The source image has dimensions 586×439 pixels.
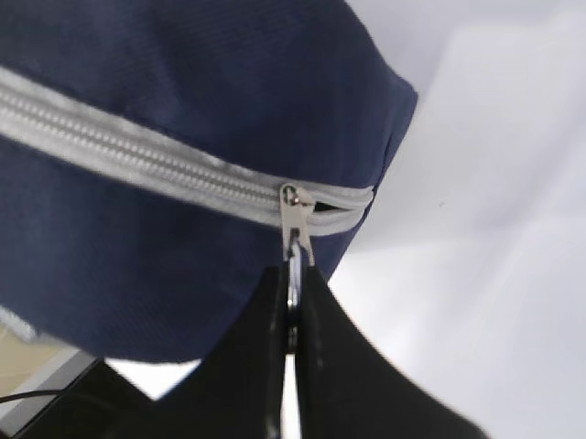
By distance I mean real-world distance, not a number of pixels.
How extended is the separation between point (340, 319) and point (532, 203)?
9.85 inches

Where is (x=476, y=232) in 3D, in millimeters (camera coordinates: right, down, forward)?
(120, 20, 300)

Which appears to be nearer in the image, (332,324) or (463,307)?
(332,324)

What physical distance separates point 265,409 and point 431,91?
285 mm

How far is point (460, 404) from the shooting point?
0.979 ft

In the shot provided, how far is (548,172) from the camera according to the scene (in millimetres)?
291

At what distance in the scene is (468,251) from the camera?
0.985 feet

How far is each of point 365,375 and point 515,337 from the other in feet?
0.865

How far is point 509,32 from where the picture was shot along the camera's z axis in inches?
11.82

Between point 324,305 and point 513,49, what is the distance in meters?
0.275

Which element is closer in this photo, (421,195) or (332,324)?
(332,324)

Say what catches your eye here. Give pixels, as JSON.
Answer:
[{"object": "grey ribbed zipper", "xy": [137, 151]}]

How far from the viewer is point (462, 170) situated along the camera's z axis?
30.3cm

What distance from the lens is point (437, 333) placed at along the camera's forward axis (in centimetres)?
30.3

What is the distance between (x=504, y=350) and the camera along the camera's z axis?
0.293 m

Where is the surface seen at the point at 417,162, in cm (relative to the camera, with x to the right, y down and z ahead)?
(8.4, -2.8, 30.9)

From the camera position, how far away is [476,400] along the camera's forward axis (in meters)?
0.296
